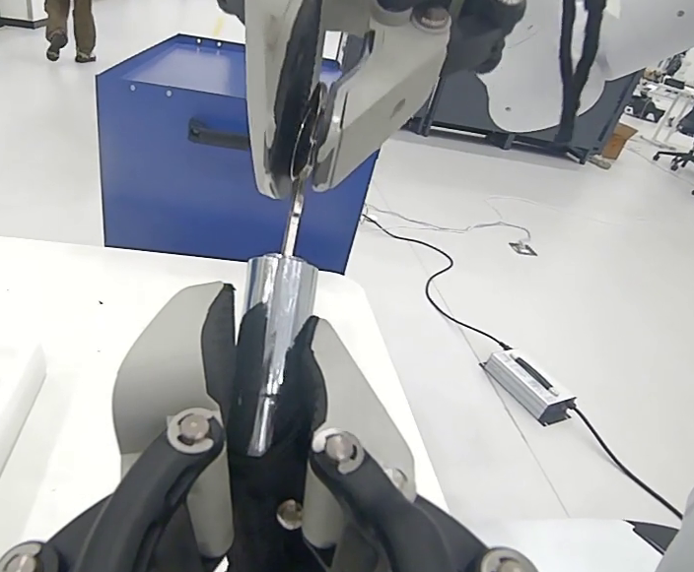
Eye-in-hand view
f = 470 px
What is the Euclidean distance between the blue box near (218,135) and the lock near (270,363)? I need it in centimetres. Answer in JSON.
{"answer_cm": 60.1}
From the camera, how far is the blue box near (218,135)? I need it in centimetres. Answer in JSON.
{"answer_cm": 64.7}
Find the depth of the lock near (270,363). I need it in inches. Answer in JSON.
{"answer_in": 4.4}
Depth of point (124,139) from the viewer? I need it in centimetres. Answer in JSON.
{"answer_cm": 65.0}
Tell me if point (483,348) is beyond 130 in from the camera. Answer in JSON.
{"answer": false}
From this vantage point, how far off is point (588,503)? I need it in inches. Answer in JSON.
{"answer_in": 50.0}
